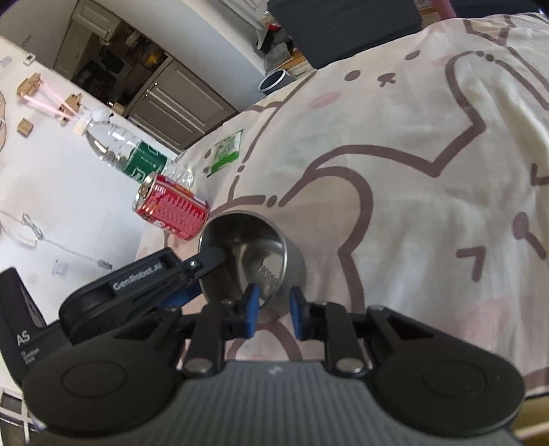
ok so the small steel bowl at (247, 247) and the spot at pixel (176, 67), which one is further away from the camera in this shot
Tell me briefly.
The spot at pixel (176, 67) sits farther back.
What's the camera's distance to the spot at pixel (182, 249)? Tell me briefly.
The camera is 354 mm from the spot at pixel (182, 249).
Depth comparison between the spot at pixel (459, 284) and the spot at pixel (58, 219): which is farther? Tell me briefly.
Looks like the spot at pixel (58, 219).
